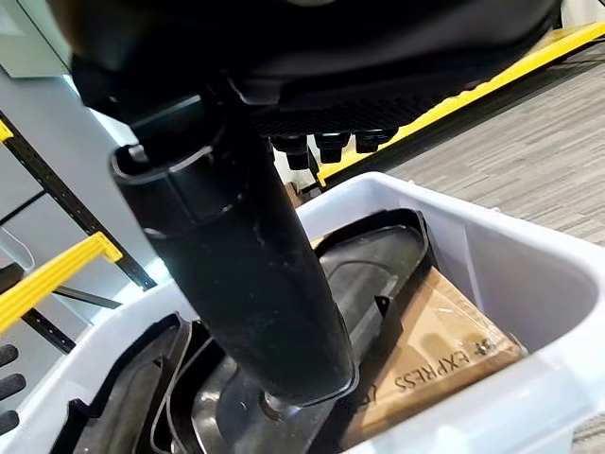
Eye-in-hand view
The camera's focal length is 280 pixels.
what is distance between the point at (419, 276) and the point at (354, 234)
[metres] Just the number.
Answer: 0.099
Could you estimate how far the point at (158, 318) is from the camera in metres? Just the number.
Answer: 0.469
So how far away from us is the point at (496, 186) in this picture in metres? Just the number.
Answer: 1.043
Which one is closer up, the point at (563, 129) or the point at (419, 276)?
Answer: point at (419, 276)
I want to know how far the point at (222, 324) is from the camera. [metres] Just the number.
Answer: 0.065
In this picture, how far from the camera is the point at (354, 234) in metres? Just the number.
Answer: 0.325
